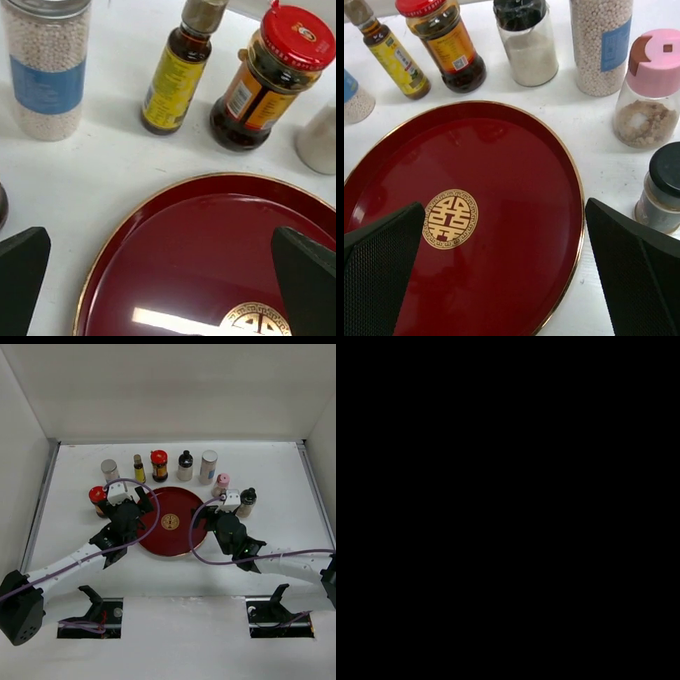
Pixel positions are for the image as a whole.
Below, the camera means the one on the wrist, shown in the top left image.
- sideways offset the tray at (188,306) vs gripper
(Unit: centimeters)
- 1.9 cm to the right, roughly.
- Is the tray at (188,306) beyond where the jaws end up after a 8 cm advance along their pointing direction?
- No
